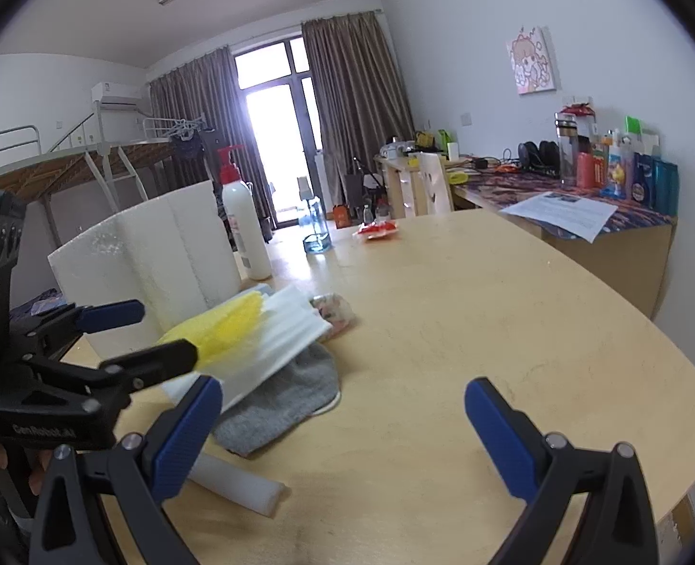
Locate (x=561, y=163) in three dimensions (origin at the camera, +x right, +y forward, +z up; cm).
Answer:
(70.2, 71.3, 40.0)

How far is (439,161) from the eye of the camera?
2.610 feet

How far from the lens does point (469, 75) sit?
4.671 feet

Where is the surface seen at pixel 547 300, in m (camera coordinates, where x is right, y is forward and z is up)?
(0.200, 0.242, -0.016)

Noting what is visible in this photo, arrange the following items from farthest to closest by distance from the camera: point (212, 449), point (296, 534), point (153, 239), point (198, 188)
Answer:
point (198, 188), point (153, 239), point (212, 449), point (296, 534)

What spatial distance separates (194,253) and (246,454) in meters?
0.224

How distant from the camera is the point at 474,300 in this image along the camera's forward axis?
10.70 inches

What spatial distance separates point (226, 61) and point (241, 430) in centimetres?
427.8

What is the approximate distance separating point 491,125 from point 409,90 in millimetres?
1980

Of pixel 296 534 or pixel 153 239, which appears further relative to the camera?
pixel 153 239

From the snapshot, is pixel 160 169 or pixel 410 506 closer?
pixel 410 506

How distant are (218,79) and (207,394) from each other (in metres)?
4.207

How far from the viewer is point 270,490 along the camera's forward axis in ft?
0.413

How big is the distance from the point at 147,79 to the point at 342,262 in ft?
15.546

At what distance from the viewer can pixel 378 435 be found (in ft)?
0.527

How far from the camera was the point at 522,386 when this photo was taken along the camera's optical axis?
6.53 inches

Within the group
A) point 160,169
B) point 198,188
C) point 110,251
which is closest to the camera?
point 110,251

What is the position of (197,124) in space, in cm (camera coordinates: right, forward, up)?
(-171.1, 270.2, 184.8)

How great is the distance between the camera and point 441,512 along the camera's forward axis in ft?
0.351

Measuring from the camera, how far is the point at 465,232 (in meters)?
0.442

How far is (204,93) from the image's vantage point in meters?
2.935

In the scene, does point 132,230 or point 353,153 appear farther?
point 353,153

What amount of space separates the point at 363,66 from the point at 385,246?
141.38 inches
